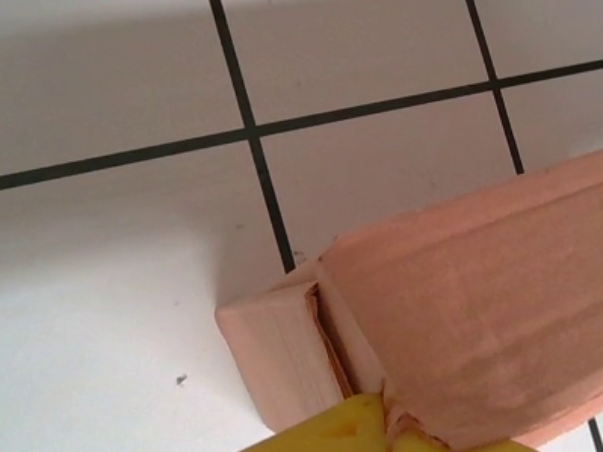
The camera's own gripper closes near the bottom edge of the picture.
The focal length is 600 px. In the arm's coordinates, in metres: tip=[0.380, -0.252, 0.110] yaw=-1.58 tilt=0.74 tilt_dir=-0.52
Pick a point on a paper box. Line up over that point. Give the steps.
Paper box: pixel (507, 309)
Going straight down, the gripper lands at: (276, 386)
Error right in the picture ≈ 0.018 m
Error up in the picture ≈ 0.019 m
Picture right, in the arm's axes = (cos(yaw), sin(yaw)) = (cos(-1.58), sin(-1.58)) = (-0.009, -1.000)
Picture up, in the arm's axes = (-sin(yaw), cos(yaw)) = (1.000, -0.009)
Move = error right · picture right + error up · picture up = 0.018 · (-0.009, -1.000) + 0.019 · (1.000, -0.009) = (0.019, -0.018) m
New position = tip + move = (0.380, -0.252) + (0.019, -0.018) = (0.399, -0.270) m
Length of the move = √(0.019² + (-0.018)²) = 0.026 m
Lined up already (within 0.02 m)? 0.026 ≥ 0.02, so no
